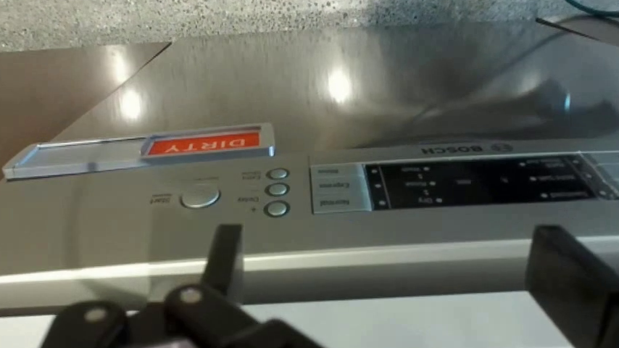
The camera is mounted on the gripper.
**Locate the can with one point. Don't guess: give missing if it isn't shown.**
missing

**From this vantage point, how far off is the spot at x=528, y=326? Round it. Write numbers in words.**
Twenty-two centimetres

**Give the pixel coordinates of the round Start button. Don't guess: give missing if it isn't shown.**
x=200, y=196

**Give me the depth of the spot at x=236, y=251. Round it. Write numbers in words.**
Fourteen centimetres

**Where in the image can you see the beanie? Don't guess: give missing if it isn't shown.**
missing

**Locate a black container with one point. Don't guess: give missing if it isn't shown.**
missing

